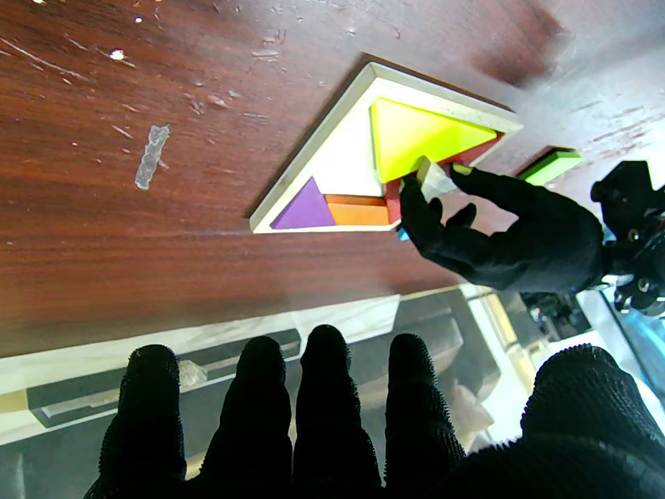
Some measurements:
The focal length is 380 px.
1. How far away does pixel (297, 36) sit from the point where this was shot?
168 millimeters.
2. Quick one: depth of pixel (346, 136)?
240 millimeters.
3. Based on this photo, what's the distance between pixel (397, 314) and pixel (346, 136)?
678 millimeters.
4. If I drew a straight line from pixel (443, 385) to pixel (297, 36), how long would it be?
858 millimeters.
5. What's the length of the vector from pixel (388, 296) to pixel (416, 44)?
667 millimeters.
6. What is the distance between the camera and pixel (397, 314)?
866 millimeters.
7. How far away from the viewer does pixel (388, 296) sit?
825 millimeters.
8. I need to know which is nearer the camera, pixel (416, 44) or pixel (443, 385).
Pixel (416, 44).
